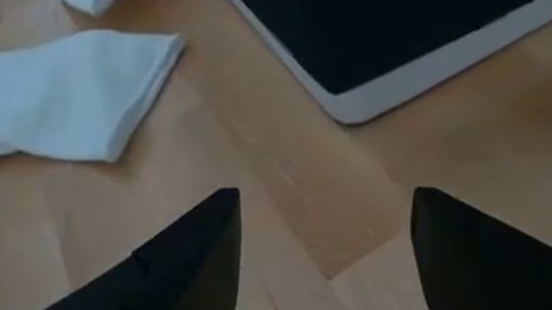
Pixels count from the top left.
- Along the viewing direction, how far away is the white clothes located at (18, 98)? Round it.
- around 0.30 m
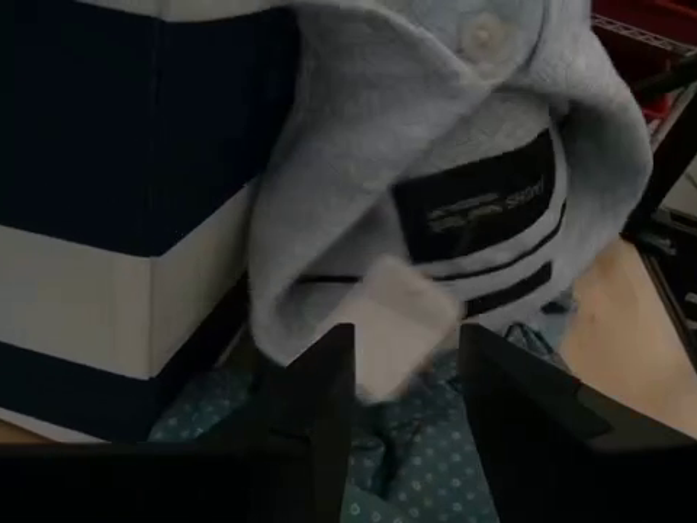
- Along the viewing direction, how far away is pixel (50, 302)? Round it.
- around 0.15 m
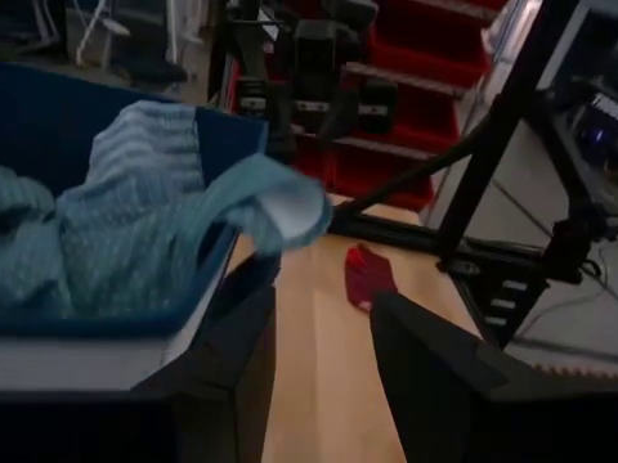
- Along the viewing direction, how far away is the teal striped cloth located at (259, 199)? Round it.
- around 0.20 m
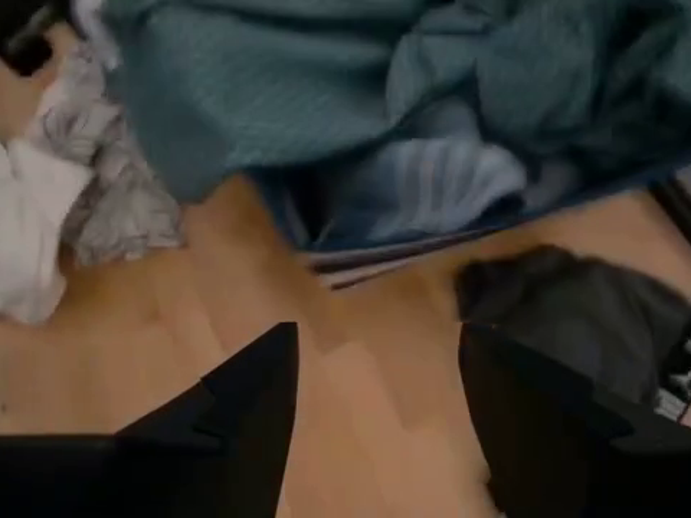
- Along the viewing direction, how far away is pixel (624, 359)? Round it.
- around 0.43 m
